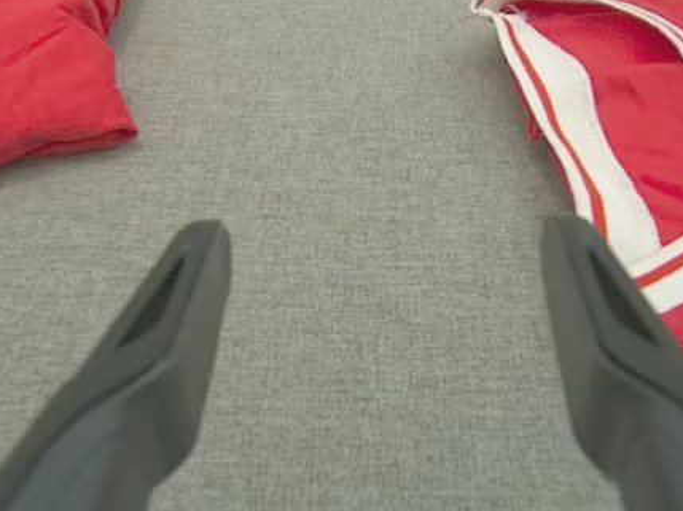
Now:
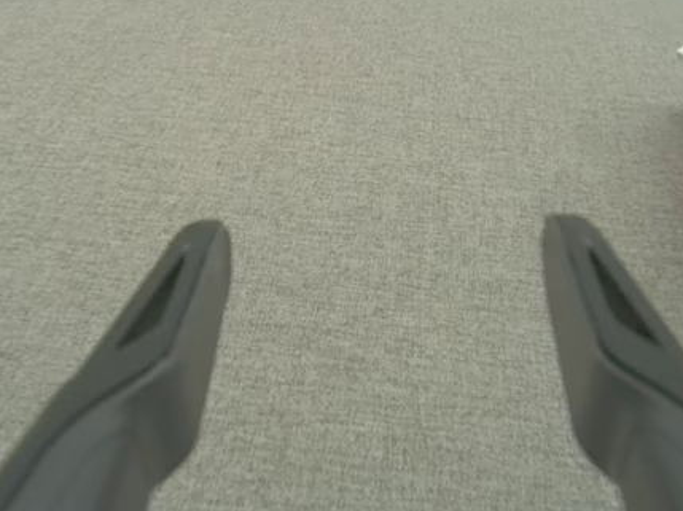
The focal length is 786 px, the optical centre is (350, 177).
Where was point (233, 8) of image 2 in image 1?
out of view
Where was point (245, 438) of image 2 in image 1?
[38, 344]
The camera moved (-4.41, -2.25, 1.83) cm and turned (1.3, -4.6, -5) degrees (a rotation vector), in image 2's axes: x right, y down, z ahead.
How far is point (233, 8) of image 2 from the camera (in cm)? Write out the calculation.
Match in image 1: out of view, so can't triangulate
Estimated depth ≈ 38.4 cm
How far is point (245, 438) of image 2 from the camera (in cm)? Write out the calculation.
Match in image 1: (38, 344)
Lens distortion: small
Without the rotation = (38, 344) rotated by (-1.3, 4.6, 5) degrees = (94, 333)
Shift in x = 94 − 245 = -151 px
Pixels from centre = 94 − 350 = -256 px
Depth = (focal length × move right − pixels from centre × move ahead) ÷ shift = (786 × (-4.41) − (-256) × 1.83) ÷ (-151) = (-3466.26 − (-468.48)) ÷ (-151) = -2997.78 ÷ (-151) = 19.9 cm
